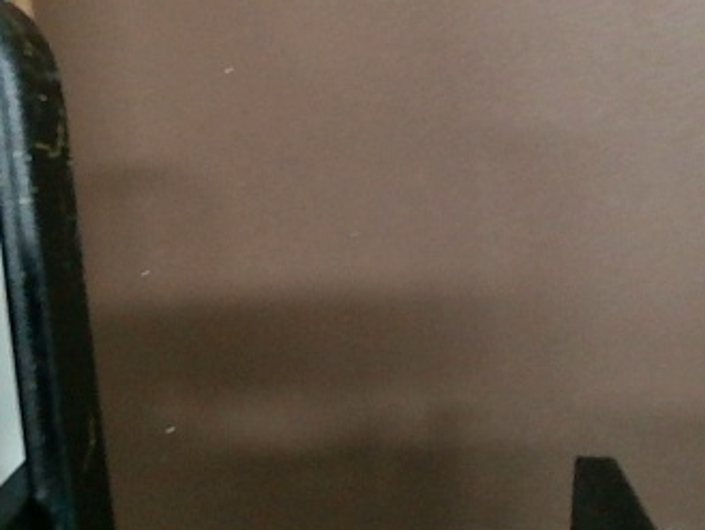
[request] Which is farther from the spot the photo was taken from, the spot at pixel 9,374 or the spot at pixel 148,9?
[reply] the spot at pixel 148,9
[request] Could you check if the spot at pixel 101,297 is closer to the camera than 20 cm? (yes/no)
[reply] no
[request] please estimate depth for the spot at pixel 256,453
[reply] approximately 29.5 cm
[request] I want to know how far the spot at pixel 37,254 is from the spot at pixel 9,374.
[reply] approximately 5.8 cm
[request] Does the spot at pixel 37,254 lie beyond 26 cm of the camera? (yes/no)
[reply] no
[request] What's the depth of the spot at pixel 609,213 in this frame?
[reply] approximately 25.6 cm
